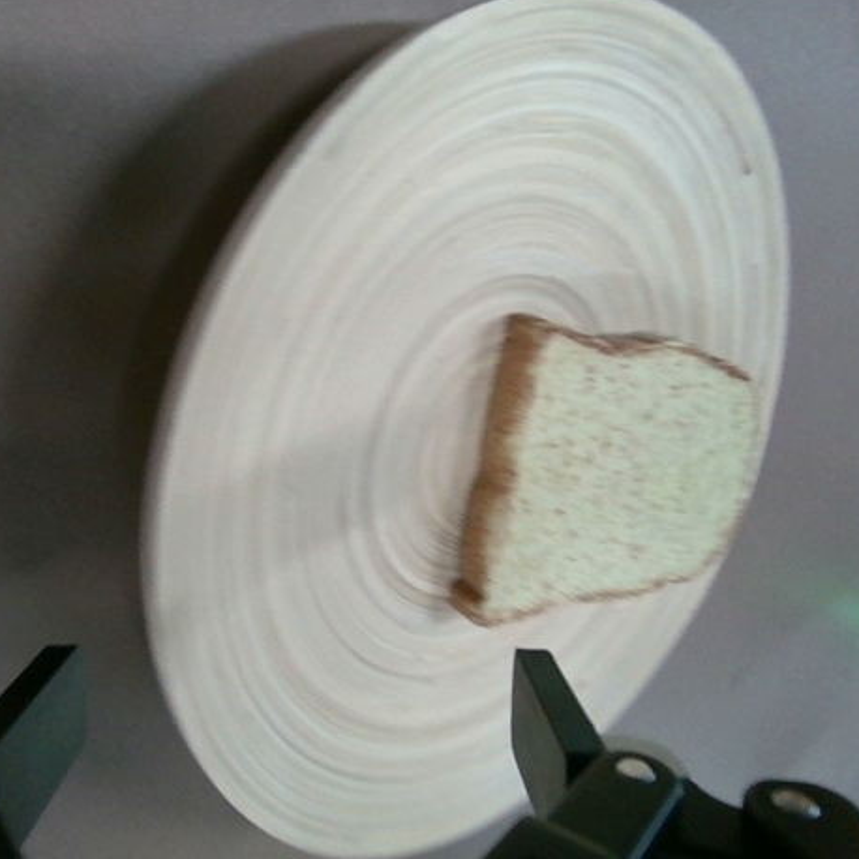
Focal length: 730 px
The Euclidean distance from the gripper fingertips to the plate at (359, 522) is 9 cm.
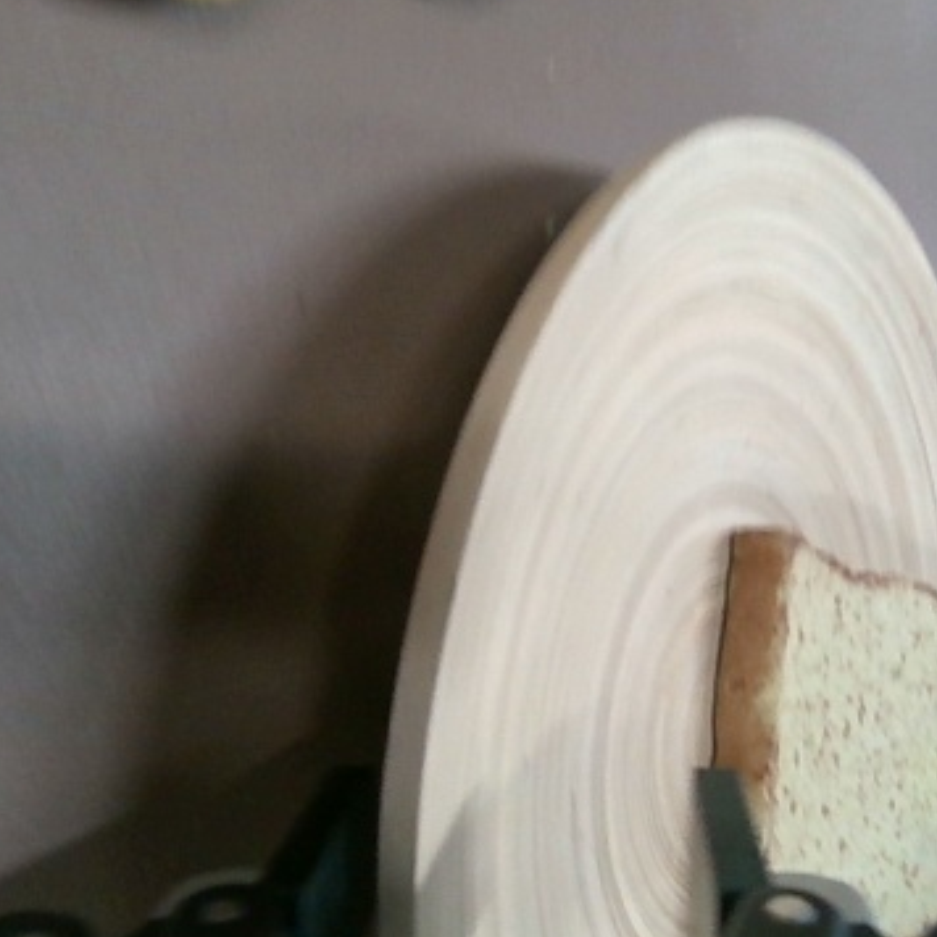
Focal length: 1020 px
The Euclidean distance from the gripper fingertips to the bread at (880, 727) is 15 cm.
